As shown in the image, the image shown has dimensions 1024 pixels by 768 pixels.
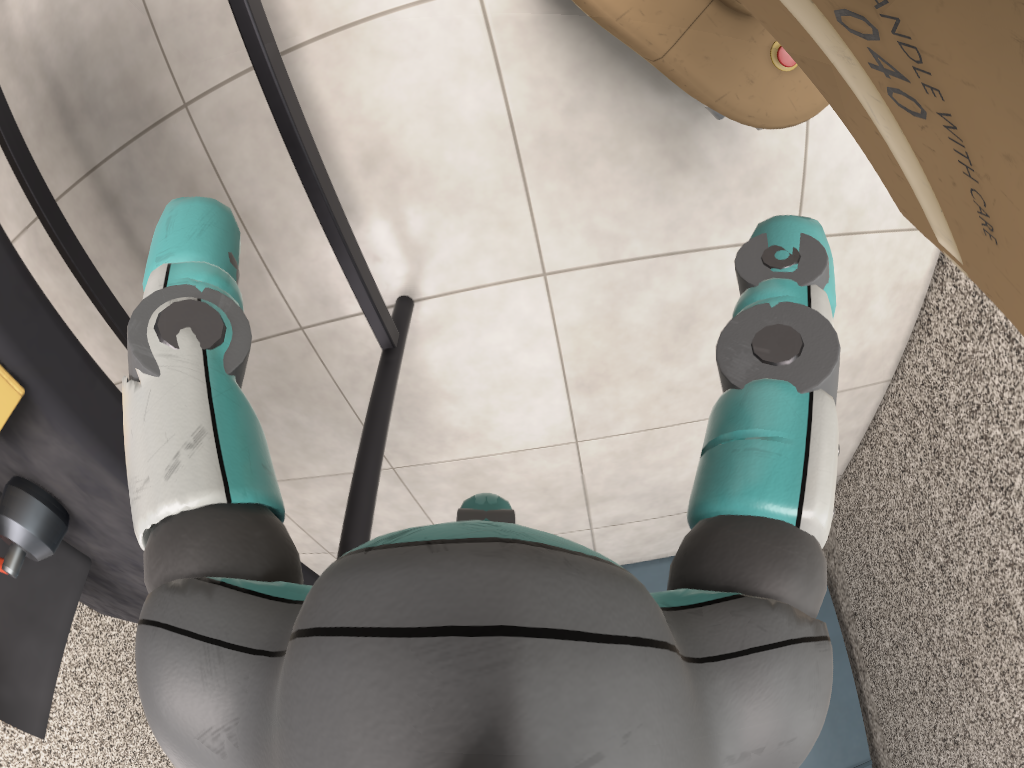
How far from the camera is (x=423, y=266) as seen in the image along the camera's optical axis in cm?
97.2

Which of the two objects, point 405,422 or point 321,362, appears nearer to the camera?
point 321,362

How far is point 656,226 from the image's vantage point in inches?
35.91

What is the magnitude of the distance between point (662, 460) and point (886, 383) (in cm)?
86.6

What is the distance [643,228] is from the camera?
3.006ft

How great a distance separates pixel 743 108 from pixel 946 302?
1016 mm

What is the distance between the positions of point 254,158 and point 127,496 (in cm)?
77.0

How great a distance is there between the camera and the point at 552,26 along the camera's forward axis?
0.63 meters

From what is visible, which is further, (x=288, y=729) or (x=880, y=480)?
(x=880, y=480)

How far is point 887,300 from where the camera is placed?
103.1 centimetres

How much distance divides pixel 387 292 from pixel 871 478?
1823 mm

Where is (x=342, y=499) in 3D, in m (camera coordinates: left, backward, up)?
(0.628, -1.637, -0.428)

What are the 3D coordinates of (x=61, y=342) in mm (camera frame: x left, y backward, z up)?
(286, -202, 26)

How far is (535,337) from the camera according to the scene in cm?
112.1

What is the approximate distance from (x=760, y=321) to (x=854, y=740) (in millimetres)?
2377

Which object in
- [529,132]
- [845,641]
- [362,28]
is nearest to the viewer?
[362,28]

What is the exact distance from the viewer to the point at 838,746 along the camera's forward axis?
4.031 ft

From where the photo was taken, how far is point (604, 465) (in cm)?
150.9

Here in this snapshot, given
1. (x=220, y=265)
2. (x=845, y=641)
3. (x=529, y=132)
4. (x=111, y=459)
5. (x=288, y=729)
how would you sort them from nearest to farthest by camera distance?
(x=288, y=729) → (x=220, y=265) → (x=111, y=459) → (x=529, y=132) → (x=845, y=641)

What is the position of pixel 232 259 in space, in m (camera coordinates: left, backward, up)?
(0.059, -0.085, 0.026)

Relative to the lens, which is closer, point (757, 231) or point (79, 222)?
point (757, 231)

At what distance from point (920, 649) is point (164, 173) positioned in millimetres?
2604

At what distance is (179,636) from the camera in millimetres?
38
